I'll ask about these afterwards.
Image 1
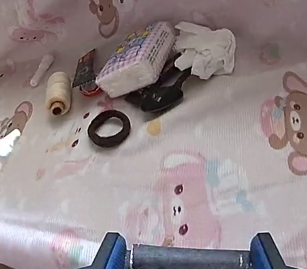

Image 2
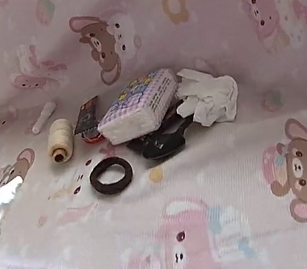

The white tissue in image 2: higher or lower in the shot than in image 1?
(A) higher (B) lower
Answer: B
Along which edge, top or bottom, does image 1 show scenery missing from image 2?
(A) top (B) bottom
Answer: B
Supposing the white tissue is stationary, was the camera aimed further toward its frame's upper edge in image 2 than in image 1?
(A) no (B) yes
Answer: B
